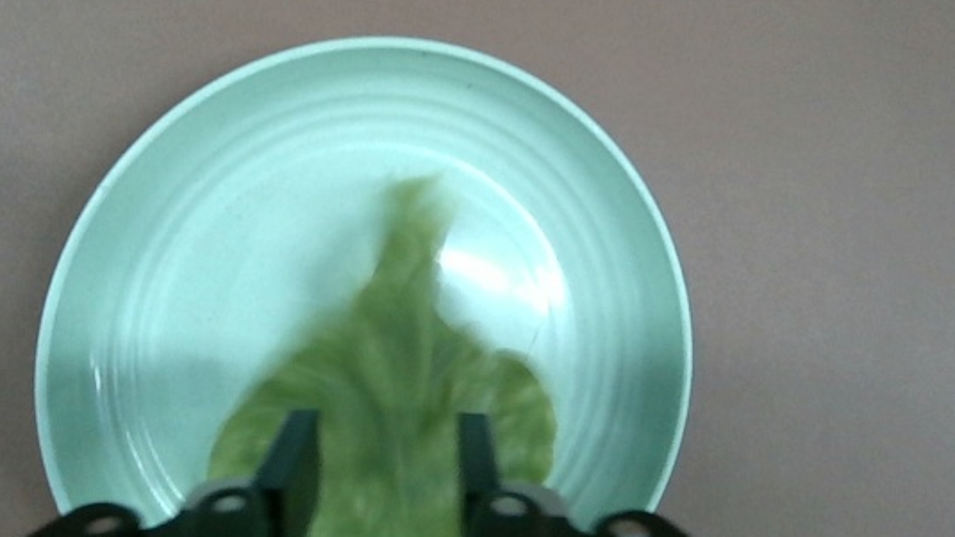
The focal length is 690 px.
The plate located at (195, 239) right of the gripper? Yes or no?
no
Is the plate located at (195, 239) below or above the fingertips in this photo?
above
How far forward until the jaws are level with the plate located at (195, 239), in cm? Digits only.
5.9
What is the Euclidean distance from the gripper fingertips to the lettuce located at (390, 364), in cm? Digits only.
5.4
